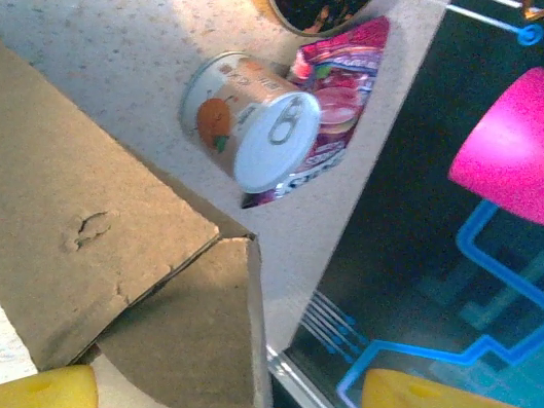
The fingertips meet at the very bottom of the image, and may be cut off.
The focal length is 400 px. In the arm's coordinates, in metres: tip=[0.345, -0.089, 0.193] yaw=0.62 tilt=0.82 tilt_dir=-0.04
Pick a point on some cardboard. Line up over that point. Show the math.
Cardboard: at (83, 243)
Going straight down, the gripper lands at: (227, 389)
Error right in the image ≈ -0.008 m
Error up in the image ≈ 0.012 m
Image right, in the arm's axes = (cos(yaw), sin(yaw)) = (cos(0.62), sin(0.62)) = (0.814, 0.581)
Image up, in the arm's axes = (-sin(yaw), cos(yaw)) = (-0.581, 0.814)
Move = error right × image right + error up × image up = -0.008 × (0.814, 0.581) + 0.012 × (-0.581, 0.814) = (-0.013, 0.005) m
Goal = tip + move = (0.345, -0.089) + (-0.013, 0.005) = (0.332, -0.084) m
Distance to move = √((-0.013)² + 0.005²) = 0.014 m
Already lined up (within 0.02 m)? 0.014 < 0.02, so yes
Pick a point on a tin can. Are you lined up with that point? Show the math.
Tin can: at (253, 119)
Going straight down, the gripper lands at: (227, 389)
Error right in the image ≈ 0.121 m
Error up in the image ≈ -0.053 m, ignoring height (the point only appears above the landing spot because of the viewpoint)
Image right, in the arm's axes = (cos(yaw), sin(yaw)) = (cos(0.62), sin(0.62)) = (0.814, 0.581)
Image up, in the arm's axes = (-sin(yaw), cos(yaw)) = (-0.581, 0.814)
Move = error right × image right + error up × image up = 0.121 × (0.814, 0.581) + (-0.053) × (-0.581, 0.814) = (0.129, 0.027) m
Goal = tip + move = (0.345, -0.089) + (0.129, 0.027) = (0.474, -0.062) m
Distance to move = √(0.129² + 0.027²) = 0.132 m
Lined up (within 0.02 m)? 0.132 ≥ 0.02, so no
